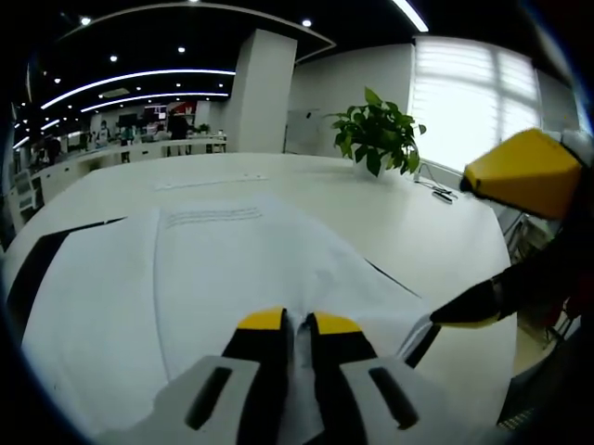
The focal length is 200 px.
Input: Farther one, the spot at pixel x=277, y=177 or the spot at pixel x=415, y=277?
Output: spot at pixel x=277, y=177
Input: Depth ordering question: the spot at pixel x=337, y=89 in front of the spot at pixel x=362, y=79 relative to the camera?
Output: No.
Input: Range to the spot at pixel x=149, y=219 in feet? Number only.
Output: 0.7
